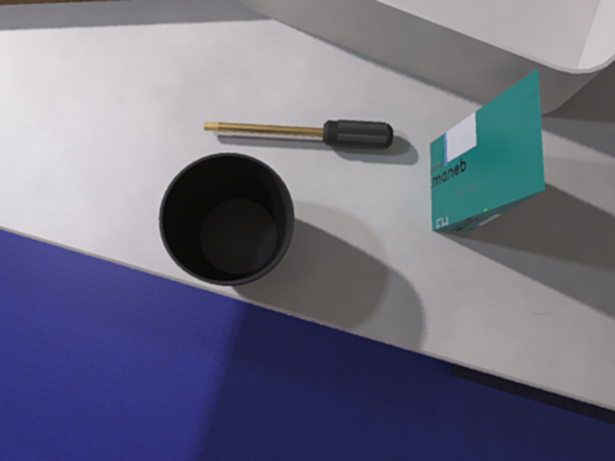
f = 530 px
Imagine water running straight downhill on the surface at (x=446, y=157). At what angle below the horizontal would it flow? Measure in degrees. 77 degrees
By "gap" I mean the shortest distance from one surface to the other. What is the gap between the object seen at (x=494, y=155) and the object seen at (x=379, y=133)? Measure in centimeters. 2.9 centimetres
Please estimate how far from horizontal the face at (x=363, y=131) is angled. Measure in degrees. 7 degrees
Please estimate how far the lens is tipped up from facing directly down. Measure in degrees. 11 degrees
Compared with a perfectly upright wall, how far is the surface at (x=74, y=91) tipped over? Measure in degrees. 90 degrees
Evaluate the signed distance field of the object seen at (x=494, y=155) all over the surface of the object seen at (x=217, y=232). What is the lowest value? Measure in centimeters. 10.3 centimetres
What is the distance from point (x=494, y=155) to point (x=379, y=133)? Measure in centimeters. 8.7 centimetres
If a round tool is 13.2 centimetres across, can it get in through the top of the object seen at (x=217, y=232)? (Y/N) N
